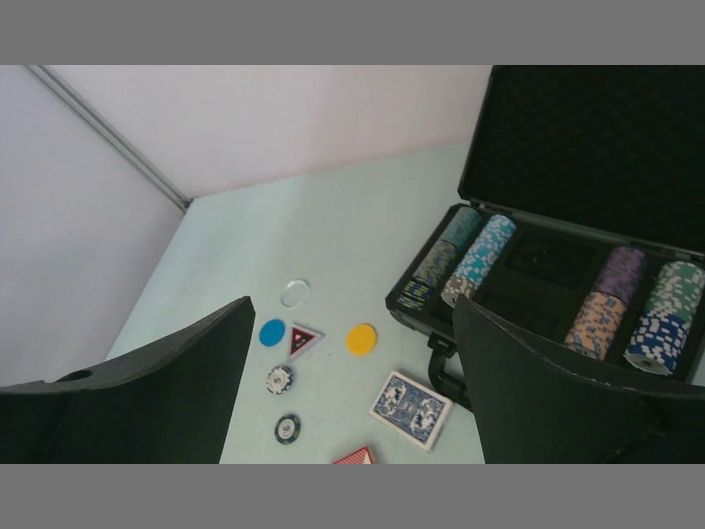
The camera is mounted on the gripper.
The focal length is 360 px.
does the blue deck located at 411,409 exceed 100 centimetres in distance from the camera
No
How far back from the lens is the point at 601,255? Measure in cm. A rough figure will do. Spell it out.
Forty-three centimetres
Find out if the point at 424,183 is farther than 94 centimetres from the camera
No
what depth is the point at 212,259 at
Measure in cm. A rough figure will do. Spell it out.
Eighty-two centimetres
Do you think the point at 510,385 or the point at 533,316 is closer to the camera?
The point at 510,385
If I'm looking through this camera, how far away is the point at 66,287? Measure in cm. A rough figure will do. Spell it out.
Seventy-nine centimetres
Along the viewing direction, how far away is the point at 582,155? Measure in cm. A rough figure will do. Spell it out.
Forty-six centimetres
